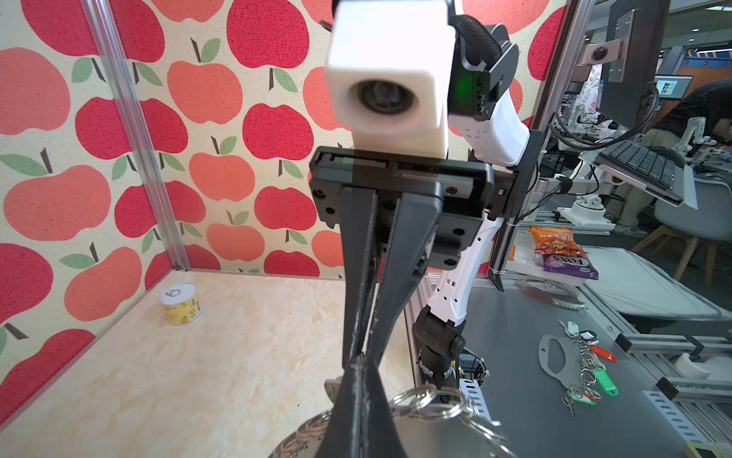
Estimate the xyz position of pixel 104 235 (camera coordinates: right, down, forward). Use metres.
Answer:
(-0.624, 0.025, 0.625)

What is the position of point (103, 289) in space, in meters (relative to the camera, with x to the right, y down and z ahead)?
(-0.627, 0.150, 0.626)

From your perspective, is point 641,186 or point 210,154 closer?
point 641,186

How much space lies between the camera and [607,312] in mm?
712

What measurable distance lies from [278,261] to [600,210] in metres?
1.329

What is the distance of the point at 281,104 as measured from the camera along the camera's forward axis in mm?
640

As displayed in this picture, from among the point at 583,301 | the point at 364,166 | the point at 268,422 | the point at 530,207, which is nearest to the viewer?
the point at 364,166

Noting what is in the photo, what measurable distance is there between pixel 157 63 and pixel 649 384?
1287 mm

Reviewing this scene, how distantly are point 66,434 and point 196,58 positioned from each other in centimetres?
72.7

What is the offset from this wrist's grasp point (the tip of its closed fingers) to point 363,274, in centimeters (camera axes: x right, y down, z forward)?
(0.2, -2.9, 2.7)

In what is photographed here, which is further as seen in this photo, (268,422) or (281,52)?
(281,52)

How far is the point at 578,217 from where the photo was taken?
3.658 ft

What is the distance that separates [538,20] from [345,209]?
69.8cm

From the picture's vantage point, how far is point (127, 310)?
68.8 centimetres

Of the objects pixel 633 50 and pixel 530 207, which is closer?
pixel 633 50

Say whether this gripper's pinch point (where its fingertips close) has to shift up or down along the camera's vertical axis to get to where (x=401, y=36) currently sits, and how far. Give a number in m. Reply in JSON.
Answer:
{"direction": "up", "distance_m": 0.097}

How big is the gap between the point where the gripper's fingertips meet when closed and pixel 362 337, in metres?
0.021

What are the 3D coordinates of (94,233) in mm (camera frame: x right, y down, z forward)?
(-625, 19, 603)

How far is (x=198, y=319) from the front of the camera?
638 millimetres

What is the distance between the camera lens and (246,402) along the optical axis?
48.0cm

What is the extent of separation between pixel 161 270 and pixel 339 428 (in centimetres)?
96.4

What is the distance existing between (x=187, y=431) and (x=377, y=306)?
531mm

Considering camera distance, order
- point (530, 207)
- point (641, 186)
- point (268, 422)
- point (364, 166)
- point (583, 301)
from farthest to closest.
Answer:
1. point (583, 301)
2. point (530, 207)
3. point (641, 186)
4. point (268, 422)
5. point (364, 166)

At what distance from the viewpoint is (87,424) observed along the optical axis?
17.36 inches

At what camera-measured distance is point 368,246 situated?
0.125m

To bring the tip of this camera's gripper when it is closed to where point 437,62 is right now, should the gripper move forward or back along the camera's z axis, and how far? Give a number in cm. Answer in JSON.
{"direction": "back", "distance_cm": 2.8}

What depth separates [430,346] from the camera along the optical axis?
48.7cm
